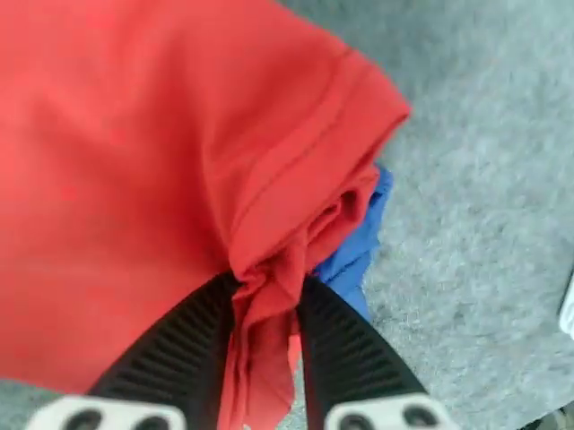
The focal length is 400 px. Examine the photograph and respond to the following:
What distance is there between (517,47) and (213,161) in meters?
0.12

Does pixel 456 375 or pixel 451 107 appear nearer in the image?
pixel 451 107

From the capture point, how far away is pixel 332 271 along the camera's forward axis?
0.469ft

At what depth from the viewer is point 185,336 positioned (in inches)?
3.90

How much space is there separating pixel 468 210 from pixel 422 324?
5.5 centimetres

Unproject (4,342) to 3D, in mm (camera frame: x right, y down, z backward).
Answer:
(-102, 45, -142)

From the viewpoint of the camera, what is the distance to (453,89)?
151 millimetres

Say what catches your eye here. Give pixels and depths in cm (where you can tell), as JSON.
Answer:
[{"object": "red shirt", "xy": [134, 162]}, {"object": "blue shirt", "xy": [360, 241], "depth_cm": 14.5}]

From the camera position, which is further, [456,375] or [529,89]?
[456,375]

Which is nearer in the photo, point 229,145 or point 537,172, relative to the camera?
point 229,145

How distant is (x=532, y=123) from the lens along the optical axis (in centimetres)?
15.8

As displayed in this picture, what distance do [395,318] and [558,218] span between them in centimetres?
8.1

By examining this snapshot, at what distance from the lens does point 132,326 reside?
0.15 metres

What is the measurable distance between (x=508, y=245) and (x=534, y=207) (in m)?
0.02

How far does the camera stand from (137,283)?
0.481 ft

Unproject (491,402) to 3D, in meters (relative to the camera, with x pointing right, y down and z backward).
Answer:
(0.096, 0.092, -0.200)

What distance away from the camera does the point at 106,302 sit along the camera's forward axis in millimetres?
146

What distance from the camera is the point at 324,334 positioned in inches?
4.04
